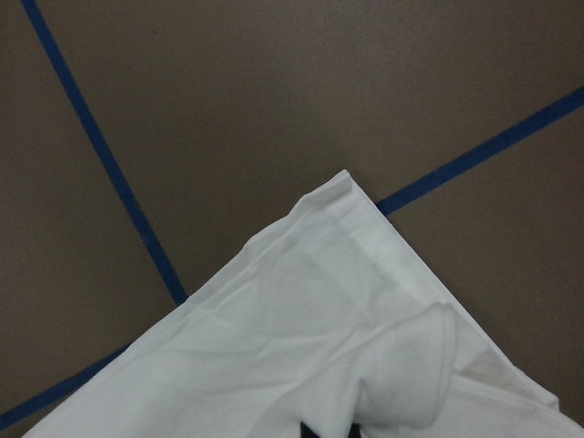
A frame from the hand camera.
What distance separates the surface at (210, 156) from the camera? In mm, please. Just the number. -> 283
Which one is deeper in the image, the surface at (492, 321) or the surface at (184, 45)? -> surface at (184, 45)
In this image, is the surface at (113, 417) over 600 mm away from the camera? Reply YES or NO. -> NO
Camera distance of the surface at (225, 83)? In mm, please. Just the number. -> 284
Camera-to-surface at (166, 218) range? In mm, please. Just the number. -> 285
